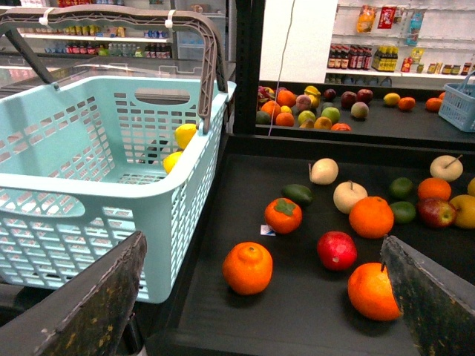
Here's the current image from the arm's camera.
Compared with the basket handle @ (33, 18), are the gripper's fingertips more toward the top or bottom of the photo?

The gripper's fingertips are nearer the bottom of the photo than the basket handle @ (33, 18).

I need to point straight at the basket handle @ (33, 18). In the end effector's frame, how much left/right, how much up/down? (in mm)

Go 210mm left and 64mm up.

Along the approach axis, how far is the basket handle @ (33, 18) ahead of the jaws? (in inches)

10.1in or so.

